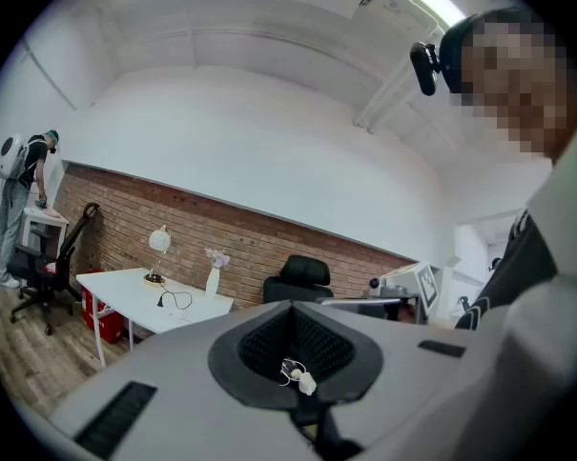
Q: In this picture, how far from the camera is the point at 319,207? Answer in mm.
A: That's 1119mm.
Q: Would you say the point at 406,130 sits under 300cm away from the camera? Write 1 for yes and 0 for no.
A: 1
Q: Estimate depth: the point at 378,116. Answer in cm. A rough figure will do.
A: 126cm.
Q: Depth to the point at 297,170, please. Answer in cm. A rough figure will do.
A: About 112cm from the camera.
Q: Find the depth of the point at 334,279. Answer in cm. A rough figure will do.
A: Its depth is about 121cm.
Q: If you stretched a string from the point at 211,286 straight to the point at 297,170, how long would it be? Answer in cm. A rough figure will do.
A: Close to 107cm.
